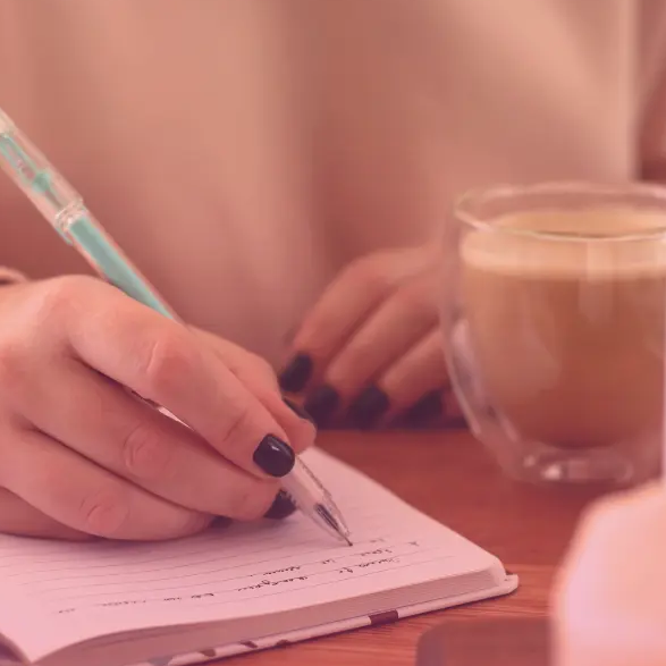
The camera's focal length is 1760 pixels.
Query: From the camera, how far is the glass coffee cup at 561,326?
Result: It's about 46.2 cm away.
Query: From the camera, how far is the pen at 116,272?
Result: It's about 45.8 cm away.
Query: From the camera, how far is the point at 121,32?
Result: It's about 61.9 cm away.
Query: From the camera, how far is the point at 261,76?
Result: It's about 63.4 cm away.
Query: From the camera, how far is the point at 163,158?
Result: It's about 63.0 cm away.
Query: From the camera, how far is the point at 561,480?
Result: It's about 48.7 cm away.
